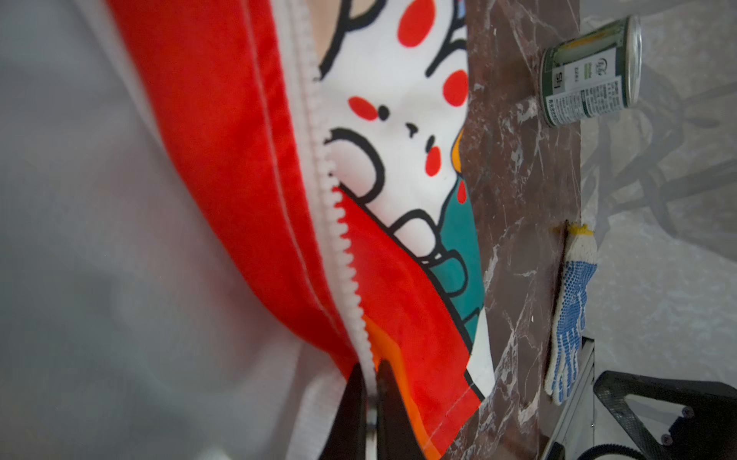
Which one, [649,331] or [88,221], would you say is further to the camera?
[649,331]

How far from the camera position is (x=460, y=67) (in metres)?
0.098

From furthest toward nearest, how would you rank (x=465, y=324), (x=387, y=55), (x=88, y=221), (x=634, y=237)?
(x=634, y=237) > (x=465, y=324) > (x=387, y=55) > (x=88, y=221)

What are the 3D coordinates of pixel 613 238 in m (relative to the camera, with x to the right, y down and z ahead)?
(0.399, 0.013, 0.417)

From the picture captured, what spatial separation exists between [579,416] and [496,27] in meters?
0.551

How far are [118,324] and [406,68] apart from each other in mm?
108

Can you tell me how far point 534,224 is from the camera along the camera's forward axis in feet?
0.861

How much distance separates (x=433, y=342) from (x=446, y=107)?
95 mm

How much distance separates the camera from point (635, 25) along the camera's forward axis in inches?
8.31

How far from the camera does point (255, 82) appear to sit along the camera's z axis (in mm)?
61

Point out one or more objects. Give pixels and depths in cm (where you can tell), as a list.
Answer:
- blue dotted glove [570,311]: 33.9 cm
- white zipper tape [337,227]
- tin can [590,76]: 22.5 cm

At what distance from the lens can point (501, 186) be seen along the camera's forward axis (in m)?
0.212

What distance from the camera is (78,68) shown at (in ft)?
0.184

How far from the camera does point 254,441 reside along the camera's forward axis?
0.090m

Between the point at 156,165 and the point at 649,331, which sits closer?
the point at 156,165

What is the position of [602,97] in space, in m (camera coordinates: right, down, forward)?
(0.208, -0.109, 0.228)

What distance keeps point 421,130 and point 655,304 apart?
21.59 inches

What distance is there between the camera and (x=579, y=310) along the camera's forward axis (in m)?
0.371
